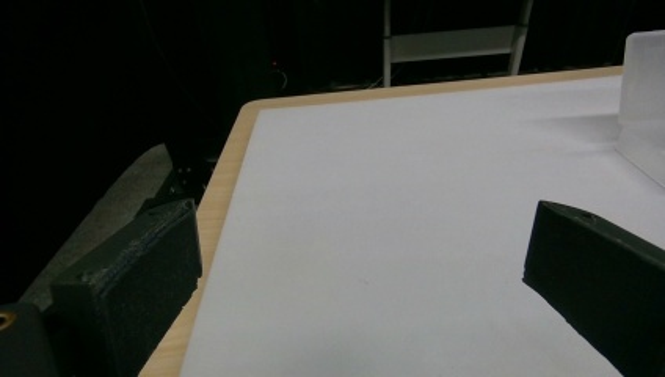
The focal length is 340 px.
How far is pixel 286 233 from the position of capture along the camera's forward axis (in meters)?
0.247

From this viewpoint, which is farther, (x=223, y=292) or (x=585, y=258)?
(x=223, y=292)

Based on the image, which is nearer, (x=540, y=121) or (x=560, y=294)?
(x=560, y=294)

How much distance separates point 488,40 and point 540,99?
52.34 inches

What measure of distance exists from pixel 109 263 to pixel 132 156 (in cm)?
183.2

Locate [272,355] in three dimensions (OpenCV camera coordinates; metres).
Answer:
(-0.031, 0.085, 0.173)

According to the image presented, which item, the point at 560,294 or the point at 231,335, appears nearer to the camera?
the point at 560,294

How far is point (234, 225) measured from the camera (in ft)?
0.854

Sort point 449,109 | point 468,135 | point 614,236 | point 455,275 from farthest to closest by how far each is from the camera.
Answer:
point 449,109 → point 468,135 → point 455,275 → point 614,236

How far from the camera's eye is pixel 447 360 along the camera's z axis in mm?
161

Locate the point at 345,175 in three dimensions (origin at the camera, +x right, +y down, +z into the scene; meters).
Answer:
(0.012, -0.012, 0.301)

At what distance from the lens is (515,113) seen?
362mm

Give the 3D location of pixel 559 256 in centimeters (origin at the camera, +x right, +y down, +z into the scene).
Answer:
(5.7, 1.7, 8.5)

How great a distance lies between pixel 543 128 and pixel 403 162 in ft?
0.488

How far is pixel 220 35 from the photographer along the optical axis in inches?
43.65

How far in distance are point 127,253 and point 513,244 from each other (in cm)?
21.7

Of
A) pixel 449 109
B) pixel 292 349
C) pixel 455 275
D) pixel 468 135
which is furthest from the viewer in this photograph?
pixel 449 109

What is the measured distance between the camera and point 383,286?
0.657 ft

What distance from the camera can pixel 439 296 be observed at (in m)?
0.190

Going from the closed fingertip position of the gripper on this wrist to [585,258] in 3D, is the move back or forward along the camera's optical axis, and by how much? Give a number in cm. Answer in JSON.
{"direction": "back", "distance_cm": 3.6}

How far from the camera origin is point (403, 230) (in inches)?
9.32

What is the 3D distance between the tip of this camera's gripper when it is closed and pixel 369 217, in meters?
0.140

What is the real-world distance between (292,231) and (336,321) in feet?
0.267

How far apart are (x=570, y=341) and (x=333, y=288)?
0.398 feet

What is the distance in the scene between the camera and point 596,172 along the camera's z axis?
10.46 inches

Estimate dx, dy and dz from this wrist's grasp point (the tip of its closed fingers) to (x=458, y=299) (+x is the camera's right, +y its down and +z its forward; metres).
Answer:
(0.060, 0.054, 0.074)

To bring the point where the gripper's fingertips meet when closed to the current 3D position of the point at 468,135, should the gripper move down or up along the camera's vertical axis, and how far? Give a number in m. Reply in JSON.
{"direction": "up", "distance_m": 0.059}
